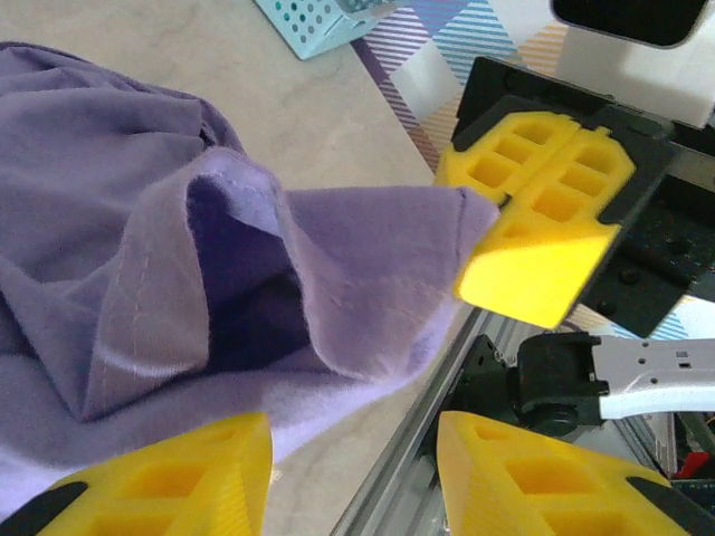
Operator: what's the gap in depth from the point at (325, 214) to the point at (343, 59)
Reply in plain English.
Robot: Relative to the point at (325, 214), the point at (343, 59) is further back by 49.3 cm.
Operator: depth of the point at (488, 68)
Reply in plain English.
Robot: In this image, the depth of the point at (488, 68) is roughly 15.8 cm.
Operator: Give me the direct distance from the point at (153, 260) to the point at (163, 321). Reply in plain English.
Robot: Straight-line distance, the point at (153, 260) to the point at (163, 321): 1.4 cm.
